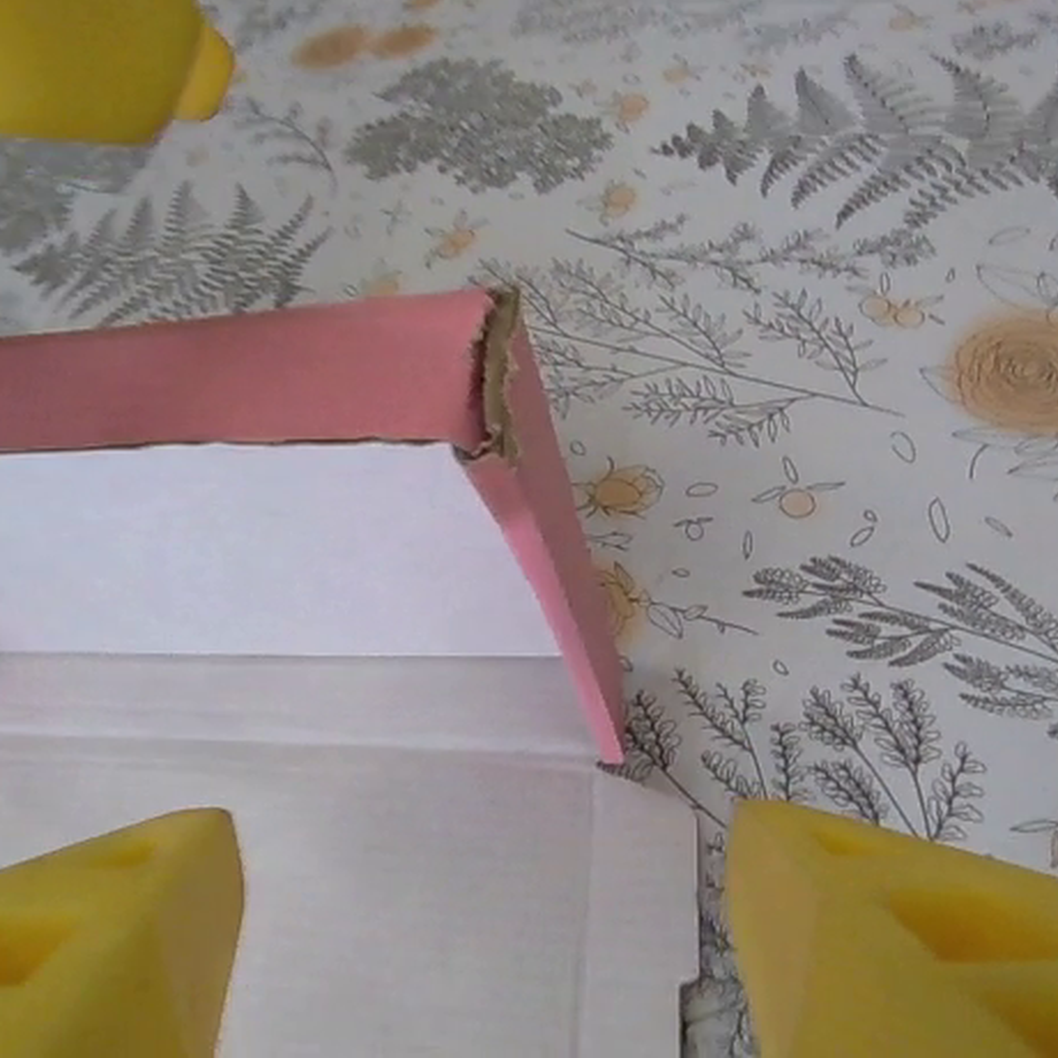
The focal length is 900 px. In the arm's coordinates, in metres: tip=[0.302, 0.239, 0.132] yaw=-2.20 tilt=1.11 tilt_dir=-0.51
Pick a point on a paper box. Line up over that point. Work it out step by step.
Paper box: at (254, 564)
Spot straight below the gripper: (620, 1015)
Gap right in the image ≈ -0.065 m
Gap up in the image ≈ 0.084 m
Image right, in the arm's axes = (cos(yaw), sin(yaw)) = (cos(-2.20), sin(-2.20)) = (-0.589, -0.808)
Image up, in the arm's axes = (-sin(yaw), cos(yaw)) = (0.808, -0.589)
Move = gap right × image right + gap up × image up = -0.065 × (-0.589, -0.808) + 0.084 × (0.808, -0.589) = (0.106, 0.003) m
Target = tip + move = (0.302, 0.239) + (0.106, 0.003) = (0.408, 0.242) m
Length of the move = √(0.106² + 0.003²) = 0.106 m
Lined up already (within 0.02 m)? 0.106 ≥ 0.02, so no
